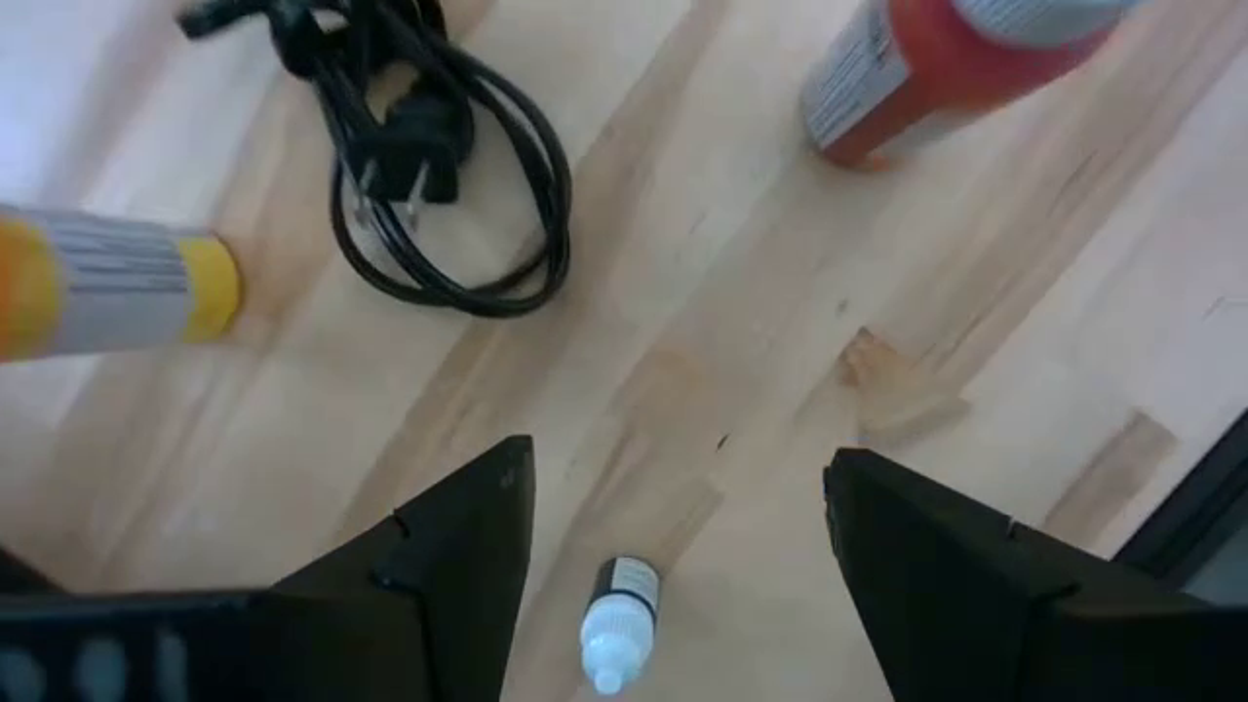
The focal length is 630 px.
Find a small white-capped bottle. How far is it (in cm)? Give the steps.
Pixel: (623, 623)
Opposite edges: (582, 622), (656, 629)
Size in pixels = sqrt((656 - 582)**2 + (629 - 622)**2) = 74 px
Real size ~ 2.0 cm
Depth = focal length * real size / size in pixels = 630 * 2.0 / 74 = 17.0 cm
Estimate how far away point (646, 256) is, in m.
0.188
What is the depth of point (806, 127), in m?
0.180
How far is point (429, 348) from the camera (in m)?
0.193
